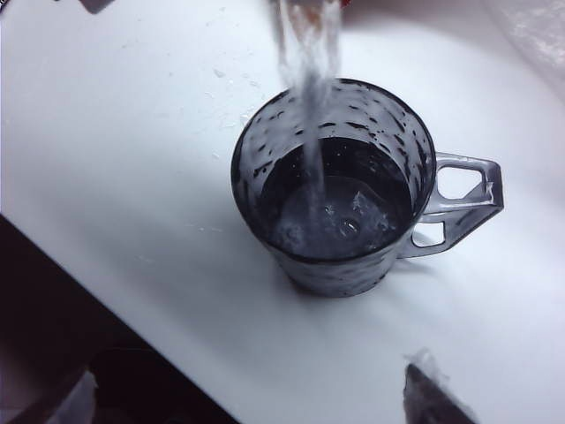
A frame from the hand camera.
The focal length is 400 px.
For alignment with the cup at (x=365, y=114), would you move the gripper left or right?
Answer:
right
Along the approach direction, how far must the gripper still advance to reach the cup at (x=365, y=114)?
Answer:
around 11.1 cm
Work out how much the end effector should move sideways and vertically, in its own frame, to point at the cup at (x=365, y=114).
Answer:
right: 4.1 cm, then up: 2.6 cm
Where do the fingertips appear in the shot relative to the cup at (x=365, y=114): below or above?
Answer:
below
